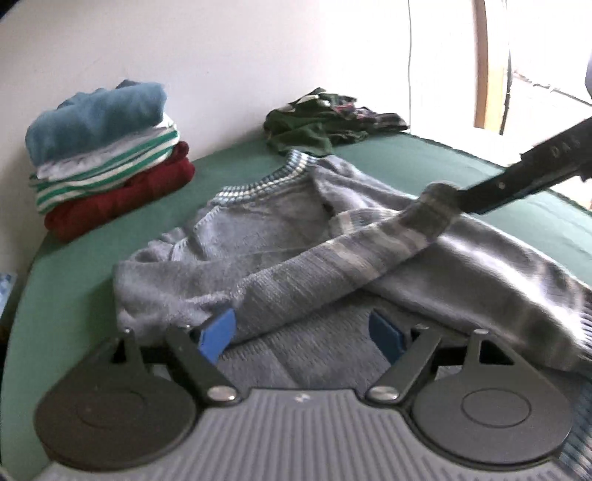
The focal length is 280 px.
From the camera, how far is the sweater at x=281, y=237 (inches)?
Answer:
10.6 in
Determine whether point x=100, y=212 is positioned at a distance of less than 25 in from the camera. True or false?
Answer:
true
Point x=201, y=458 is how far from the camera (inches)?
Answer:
1.5 in
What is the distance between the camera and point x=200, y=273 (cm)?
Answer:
23.0 cm
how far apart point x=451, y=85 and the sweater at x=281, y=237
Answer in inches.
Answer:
45.1 in
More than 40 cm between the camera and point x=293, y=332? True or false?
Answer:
false
